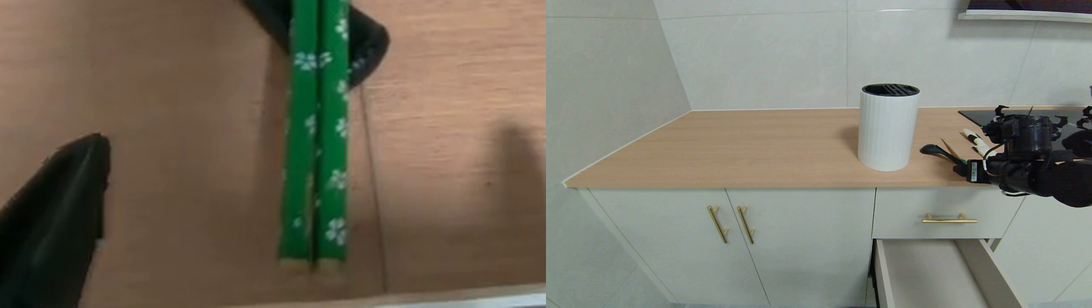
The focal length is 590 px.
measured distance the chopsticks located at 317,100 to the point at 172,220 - 50 millimeters.
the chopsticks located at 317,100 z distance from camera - 156 millimeters.
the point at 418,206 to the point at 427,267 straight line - 17 millimeters.
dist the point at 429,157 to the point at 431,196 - 11 millimeters.
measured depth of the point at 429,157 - 163 millimeters.
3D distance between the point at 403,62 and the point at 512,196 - 50 millimeters.
